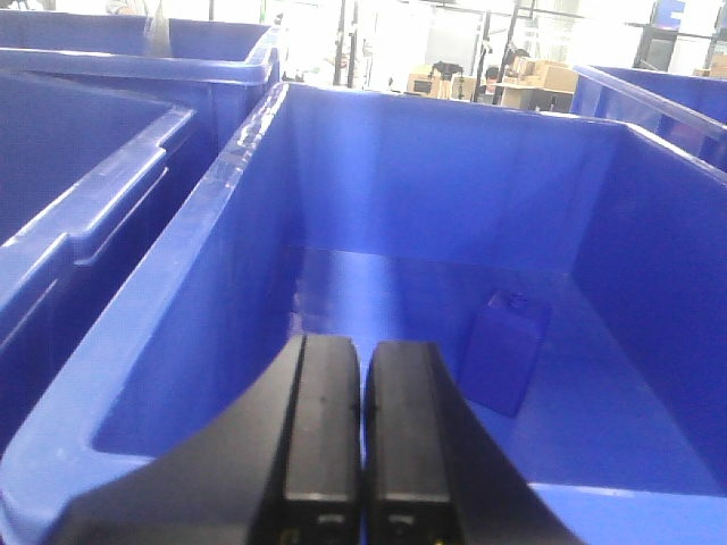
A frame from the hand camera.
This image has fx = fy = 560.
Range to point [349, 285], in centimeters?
53.4 centimeters
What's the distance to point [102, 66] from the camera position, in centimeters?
42.6 centimeters
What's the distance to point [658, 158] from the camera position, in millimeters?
480 millimeters
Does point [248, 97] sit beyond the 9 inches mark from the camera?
yes
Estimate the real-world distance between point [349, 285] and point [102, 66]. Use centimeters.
27.5 centimeters
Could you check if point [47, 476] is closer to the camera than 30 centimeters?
yes
